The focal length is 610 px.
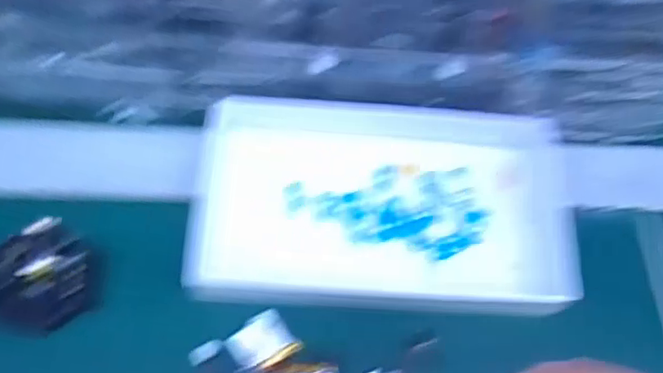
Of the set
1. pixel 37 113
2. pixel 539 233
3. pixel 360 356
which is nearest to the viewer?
pixel 360 356

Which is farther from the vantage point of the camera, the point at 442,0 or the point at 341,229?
the point at 341,229

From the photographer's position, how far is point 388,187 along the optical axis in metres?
0.324

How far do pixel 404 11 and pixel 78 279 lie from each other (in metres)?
0.201

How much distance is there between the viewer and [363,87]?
340 millimetres

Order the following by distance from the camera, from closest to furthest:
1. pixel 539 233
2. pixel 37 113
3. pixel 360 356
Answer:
pixel 360 356, pixel 539 233, pixel 37 113

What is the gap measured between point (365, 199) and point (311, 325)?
0.073 metres

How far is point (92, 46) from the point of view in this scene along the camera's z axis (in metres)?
0.318

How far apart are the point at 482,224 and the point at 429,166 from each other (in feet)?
0.140

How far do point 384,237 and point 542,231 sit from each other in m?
0.081

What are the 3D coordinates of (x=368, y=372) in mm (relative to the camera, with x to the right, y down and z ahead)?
(17, 84, 274)

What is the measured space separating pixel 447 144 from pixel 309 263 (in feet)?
0.335

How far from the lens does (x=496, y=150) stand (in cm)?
33.2

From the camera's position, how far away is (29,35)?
1.016 ft

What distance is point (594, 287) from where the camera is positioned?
0.327m

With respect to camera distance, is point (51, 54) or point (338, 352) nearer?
point (338, 352)

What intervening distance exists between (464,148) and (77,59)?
214mm

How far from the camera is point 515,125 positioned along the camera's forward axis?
1.096 feet

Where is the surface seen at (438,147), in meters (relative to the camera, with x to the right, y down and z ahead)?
(0.059, -0.022, 0.333)

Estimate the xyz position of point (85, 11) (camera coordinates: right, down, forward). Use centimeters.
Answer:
(-12.1, -8.6, 30.0)

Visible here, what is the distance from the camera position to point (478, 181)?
0.327 meters

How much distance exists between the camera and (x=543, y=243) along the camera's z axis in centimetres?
30.6
